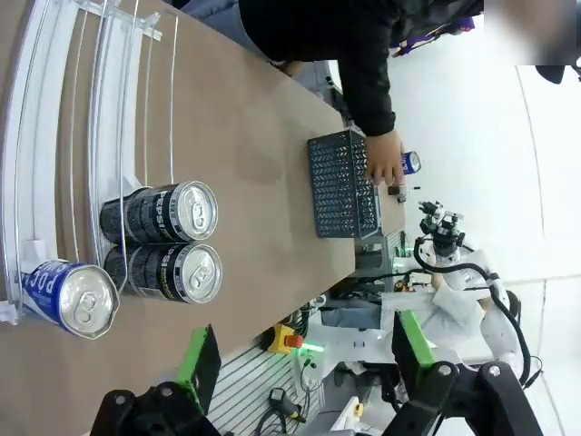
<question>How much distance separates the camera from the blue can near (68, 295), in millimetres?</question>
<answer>194 millimetres</answer>
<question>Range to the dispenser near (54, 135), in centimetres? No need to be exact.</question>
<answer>28 centimetres</answer>
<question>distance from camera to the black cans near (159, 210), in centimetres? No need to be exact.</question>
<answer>28 centimetres</answer>
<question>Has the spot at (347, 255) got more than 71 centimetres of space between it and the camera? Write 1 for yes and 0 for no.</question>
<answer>1</answer>
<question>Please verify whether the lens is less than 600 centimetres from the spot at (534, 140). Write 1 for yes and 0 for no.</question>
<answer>1</answer>
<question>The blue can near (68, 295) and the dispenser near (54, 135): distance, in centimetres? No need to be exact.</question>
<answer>19 centimetres</answer>
